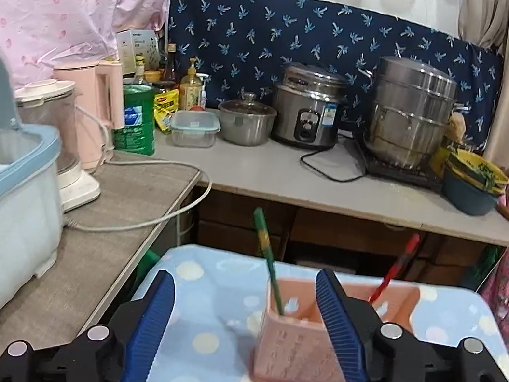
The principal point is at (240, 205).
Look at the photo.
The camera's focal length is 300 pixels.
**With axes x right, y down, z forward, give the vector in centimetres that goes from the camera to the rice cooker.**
(20.0, -29.0, 86.8)

